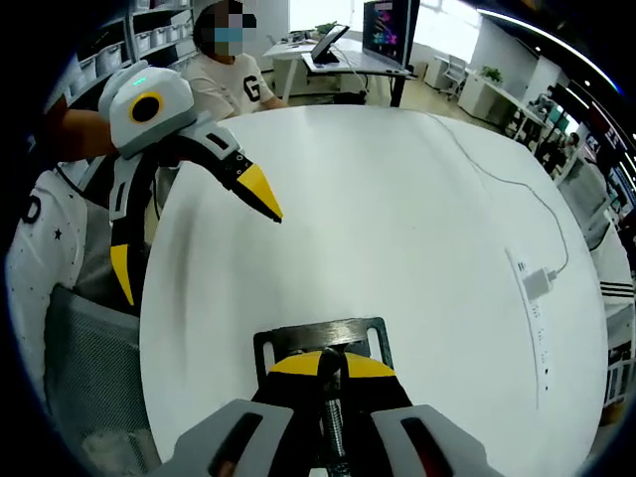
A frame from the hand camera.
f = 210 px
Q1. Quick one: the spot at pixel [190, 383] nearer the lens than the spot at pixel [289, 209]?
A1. yes

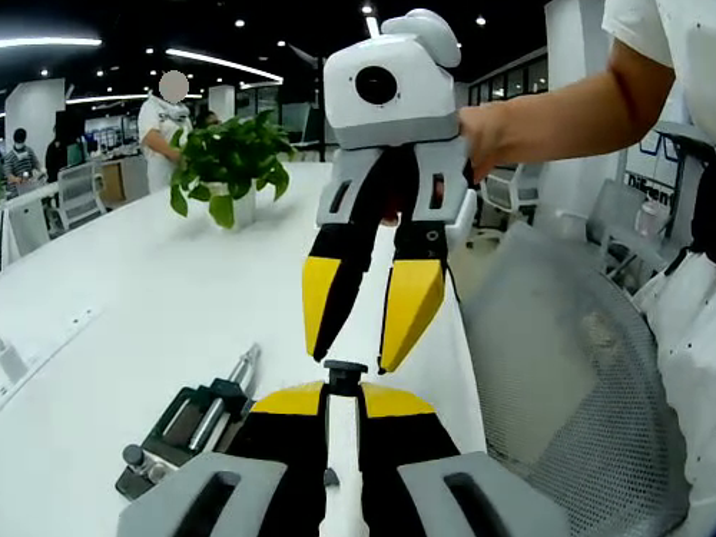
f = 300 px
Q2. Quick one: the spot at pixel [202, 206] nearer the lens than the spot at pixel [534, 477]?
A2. no

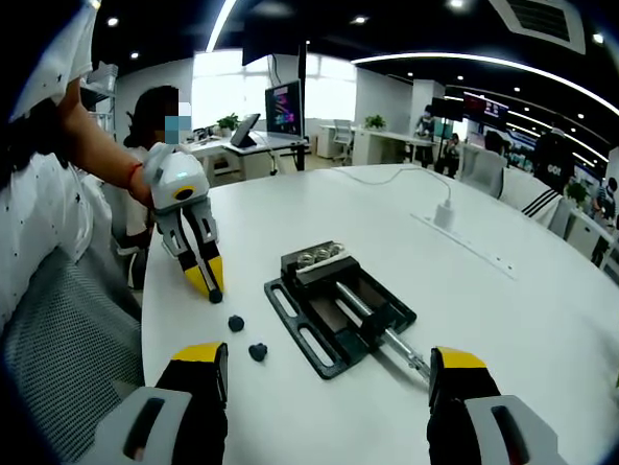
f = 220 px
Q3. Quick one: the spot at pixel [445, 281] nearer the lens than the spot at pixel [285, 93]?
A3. yes

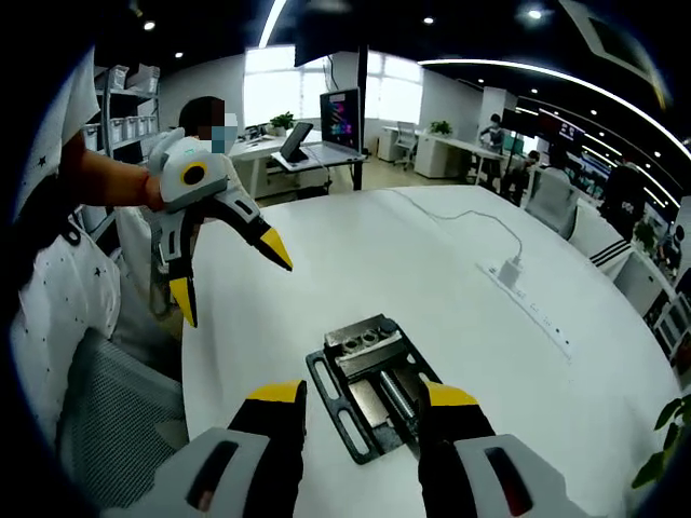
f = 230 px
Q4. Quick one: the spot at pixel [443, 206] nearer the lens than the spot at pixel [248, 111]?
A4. yes

